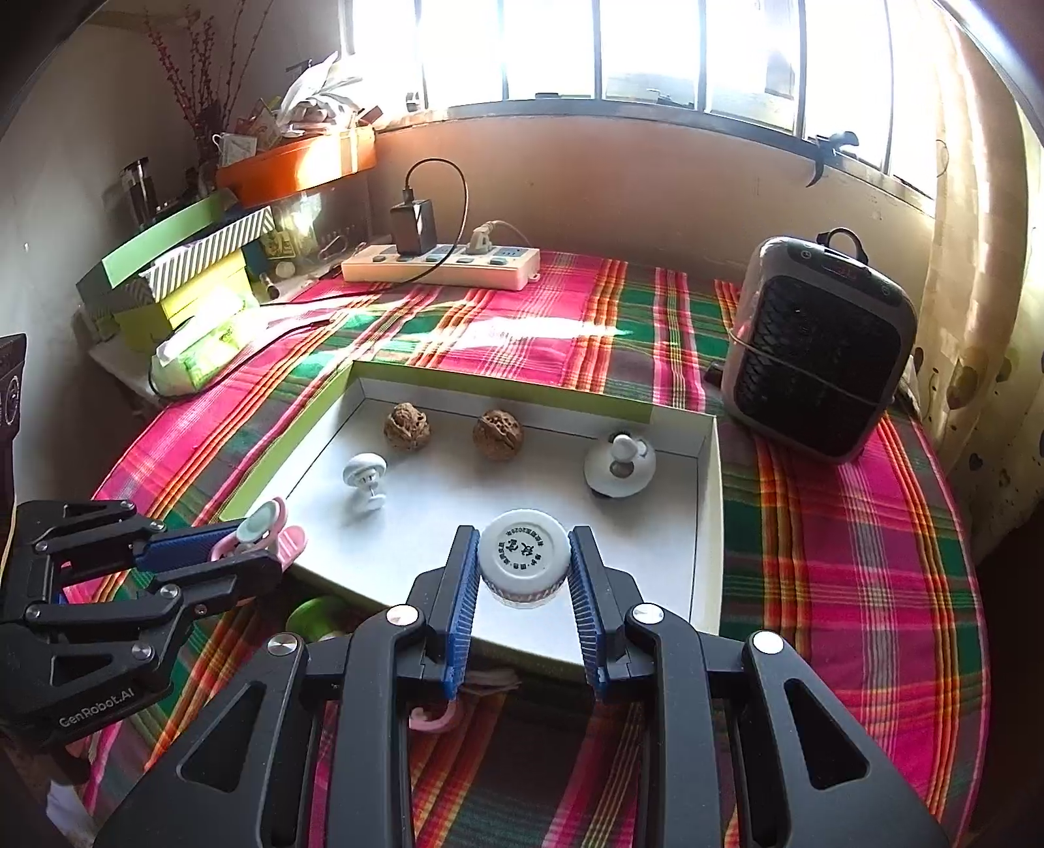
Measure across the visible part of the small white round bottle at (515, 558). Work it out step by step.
Physical size ~ 2.6 cm
Opposite edges: (477, 558), (570, 558)
Size in the image = 570 - 477 = 93 px
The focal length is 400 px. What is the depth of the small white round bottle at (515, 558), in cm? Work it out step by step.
Distance = focal length * physical size / size in the image = 400 * 2.6 / 93 = 11.2 cm
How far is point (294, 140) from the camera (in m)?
0.371
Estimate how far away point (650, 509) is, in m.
0.206
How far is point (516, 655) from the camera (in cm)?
13.3
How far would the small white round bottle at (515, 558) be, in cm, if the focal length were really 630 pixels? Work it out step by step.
Distance = focal length * physical size / size in the image = 630 * 2.6 / 93 = 17.6 cm
